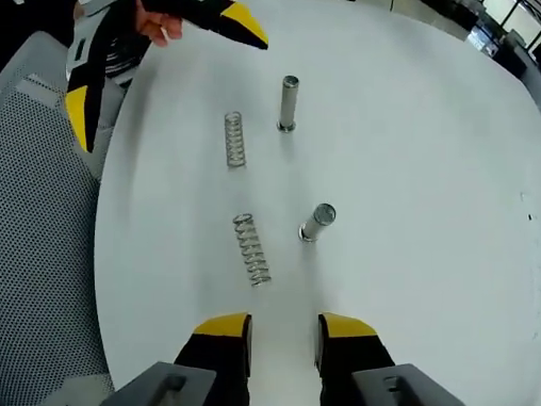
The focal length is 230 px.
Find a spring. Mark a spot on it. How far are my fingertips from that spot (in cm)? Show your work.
Where the fingertips would meet: at (283, 322), depth: about 12.5 cm
Spring: at (245, 231), depth: about 16.8 cm
Ahead = object depth - fingertip depth = 16.8 - 12.5 = 4.3 cm
Right of the fingertips: about -2.8 cm
Down from the fingertips: about -5.2 cm
Distance = sqrt(ahead^2 + right^2 + down^2) = sqrt(4.3^2 + (-2.8)^2 + (-5.2)^2) = 7.3 cm
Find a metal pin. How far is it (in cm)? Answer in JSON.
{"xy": [291, 82], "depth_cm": 13.5}
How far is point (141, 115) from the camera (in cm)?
19.9
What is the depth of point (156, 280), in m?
0.157
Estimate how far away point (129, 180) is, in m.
0.179
